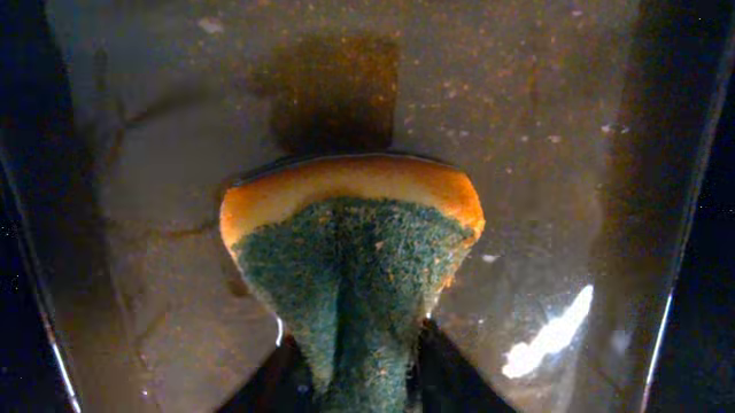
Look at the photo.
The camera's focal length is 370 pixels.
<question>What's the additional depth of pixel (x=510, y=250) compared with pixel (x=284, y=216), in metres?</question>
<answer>0.031</answer>
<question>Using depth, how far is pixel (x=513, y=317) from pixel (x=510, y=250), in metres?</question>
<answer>0.022</answer>
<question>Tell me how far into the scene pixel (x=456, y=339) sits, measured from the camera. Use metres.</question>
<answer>0.110</answer>
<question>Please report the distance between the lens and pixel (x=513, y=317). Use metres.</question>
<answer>0.110</answer>
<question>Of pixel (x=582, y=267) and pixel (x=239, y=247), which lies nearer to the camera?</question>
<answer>pixel (x=239, y=247)</answer>
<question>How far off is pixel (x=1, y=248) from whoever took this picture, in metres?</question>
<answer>0.086</answer>
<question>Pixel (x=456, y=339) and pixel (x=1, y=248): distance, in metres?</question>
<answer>0.117</answer>
